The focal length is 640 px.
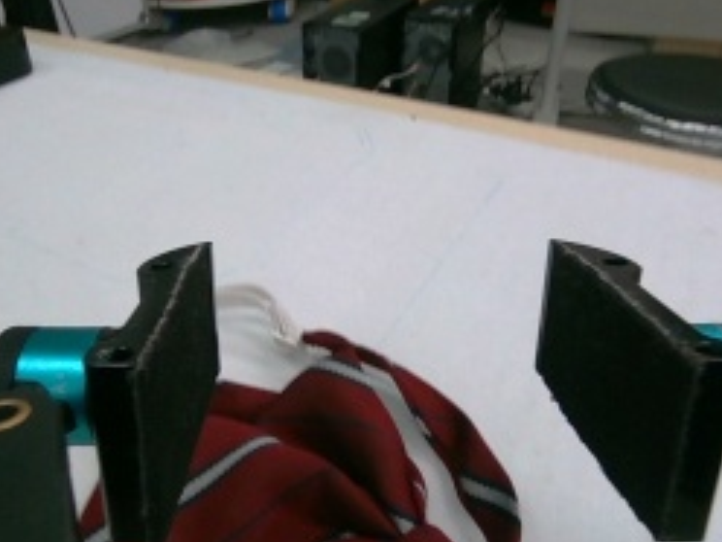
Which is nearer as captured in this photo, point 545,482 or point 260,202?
point 545,482

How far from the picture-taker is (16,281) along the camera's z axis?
255 millimetres

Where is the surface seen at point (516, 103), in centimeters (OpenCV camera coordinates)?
(48.2, -52.4, 201.7)

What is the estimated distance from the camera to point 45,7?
4.409 feet

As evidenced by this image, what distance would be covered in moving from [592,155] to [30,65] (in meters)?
0.400

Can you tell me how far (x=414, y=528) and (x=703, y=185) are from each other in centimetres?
24.7

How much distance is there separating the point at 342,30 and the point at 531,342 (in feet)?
4.909

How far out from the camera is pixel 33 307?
241 mm

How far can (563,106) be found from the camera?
2.044m

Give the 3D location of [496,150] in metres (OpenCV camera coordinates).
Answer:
(0.073, -0.066, 0.350)

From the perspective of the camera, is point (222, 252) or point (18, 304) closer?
point (18, 304)

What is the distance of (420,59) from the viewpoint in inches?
68.80

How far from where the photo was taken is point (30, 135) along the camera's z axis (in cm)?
37.1

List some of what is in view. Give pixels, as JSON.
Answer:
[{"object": "bow tie", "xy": [310, 499]}]

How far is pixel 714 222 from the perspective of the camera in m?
0.289

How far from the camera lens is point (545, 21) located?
2.800m

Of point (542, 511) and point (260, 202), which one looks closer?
point (542, 511)

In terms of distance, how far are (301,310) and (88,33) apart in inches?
98.09
